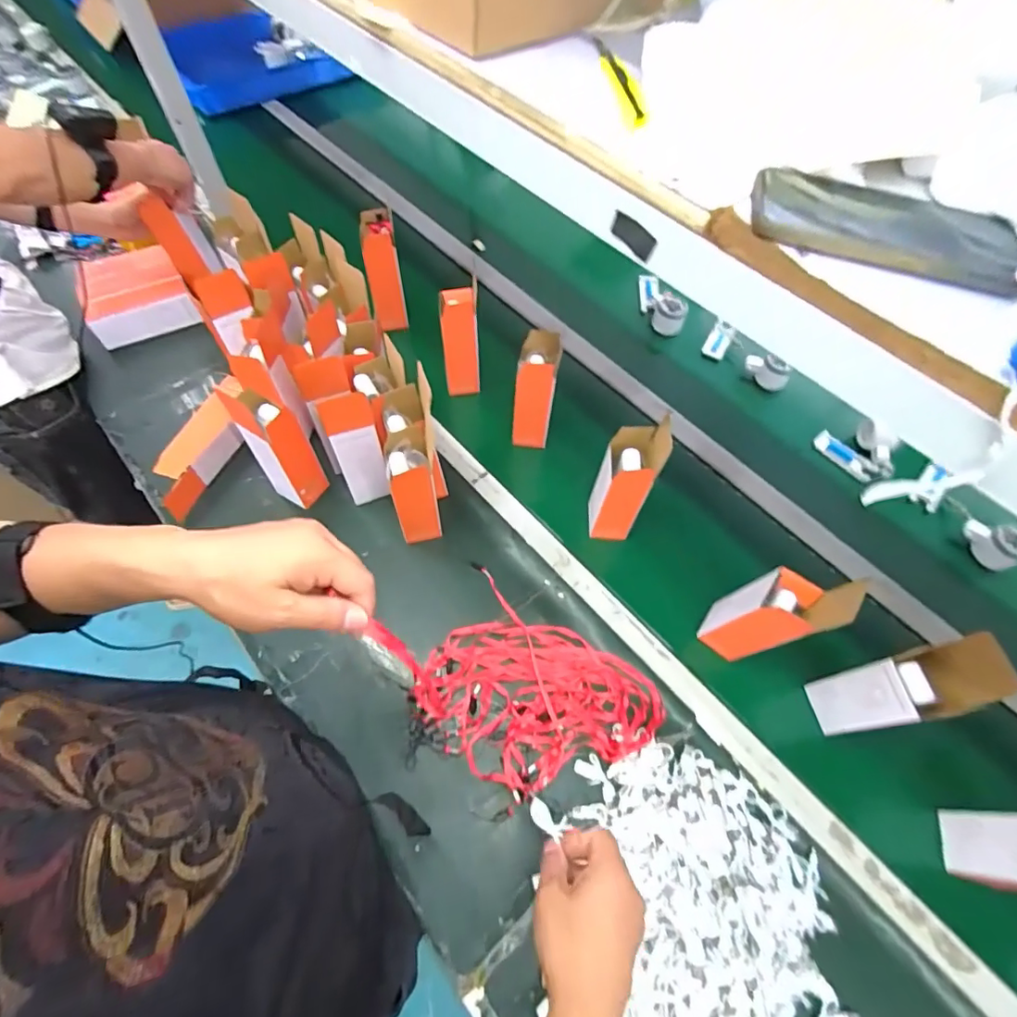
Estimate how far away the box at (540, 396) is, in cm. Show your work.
Opposite edges: (545, 329), (523, 447)
True size ≈ 19.5 cm
Apparent size = √((545 − 523)² + (447 − 329)²) = 120 px
Focal length ≈ 520 px
Depth = focal length × true size / apparent size = 520 × 19.5 / 120 = 84.5 cm
